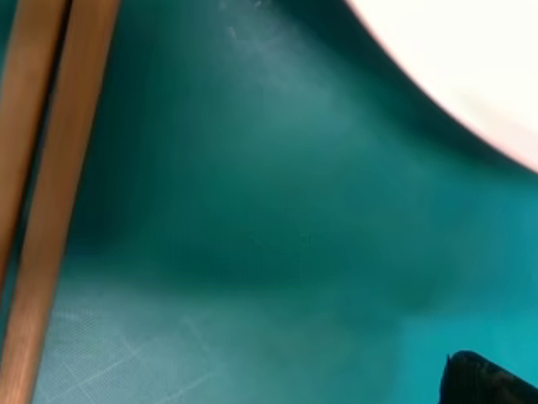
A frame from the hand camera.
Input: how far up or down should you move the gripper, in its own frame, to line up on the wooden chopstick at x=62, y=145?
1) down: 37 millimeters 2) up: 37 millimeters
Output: 2
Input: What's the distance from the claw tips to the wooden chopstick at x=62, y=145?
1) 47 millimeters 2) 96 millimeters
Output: 1
